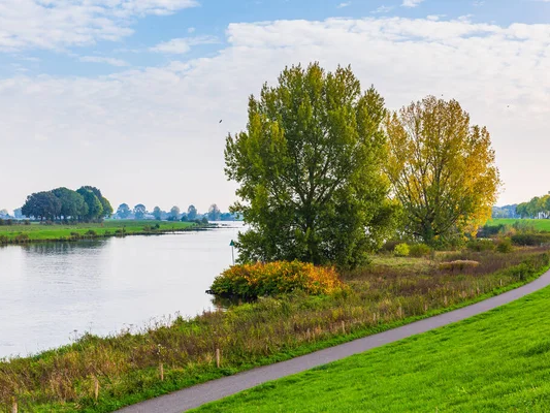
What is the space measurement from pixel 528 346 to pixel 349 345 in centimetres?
792

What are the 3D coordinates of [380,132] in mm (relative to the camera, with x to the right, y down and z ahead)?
(8971, -6294, 41824)

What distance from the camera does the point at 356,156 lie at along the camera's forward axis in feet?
131

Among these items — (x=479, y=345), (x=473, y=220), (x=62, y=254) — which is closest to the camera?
(x=479, y=345)

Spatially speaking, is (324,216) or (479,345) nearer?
(479,345)

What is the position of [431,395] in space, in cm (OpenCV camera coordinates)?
(361, 435, 1130)

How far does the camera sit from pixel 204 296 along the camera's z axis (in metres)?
38.5

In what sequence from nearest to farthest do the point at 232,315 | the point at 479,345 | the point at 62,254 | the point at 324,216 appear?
1. the point at 479,345
2. the point at 232,315
3. the point at 324,216
4. the point at 62,254

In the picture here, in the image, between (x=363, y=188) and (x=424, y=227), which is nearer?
(x=363, y=188)

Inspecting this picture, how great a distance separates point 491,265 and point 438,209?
1598 centimetres

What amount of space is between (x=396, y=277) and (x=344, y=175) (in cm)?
919

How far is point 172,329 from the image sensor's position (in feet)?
78.9

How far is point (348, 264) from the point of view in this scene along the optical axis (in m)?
41.1

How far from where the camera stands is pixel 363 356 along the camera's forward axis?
17.5m

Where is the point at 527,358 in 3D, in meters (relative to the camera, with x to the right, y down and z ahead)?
(6.37, 3.84, 12.44)

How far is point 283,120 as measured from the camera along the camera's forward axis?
41050mm

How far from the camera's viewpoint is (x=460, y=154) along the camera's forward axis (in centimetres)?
5655

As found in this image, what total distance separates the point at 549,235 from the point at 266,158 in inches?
2232

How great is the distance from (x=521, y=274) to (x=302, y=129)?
19.9m

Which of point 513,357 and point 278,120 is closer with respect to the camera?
point 513,357

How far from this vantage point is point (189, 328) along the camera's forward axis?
24256mm

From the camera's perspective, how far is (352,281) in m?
36.2

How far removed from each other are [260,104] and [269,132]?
4.31 meters
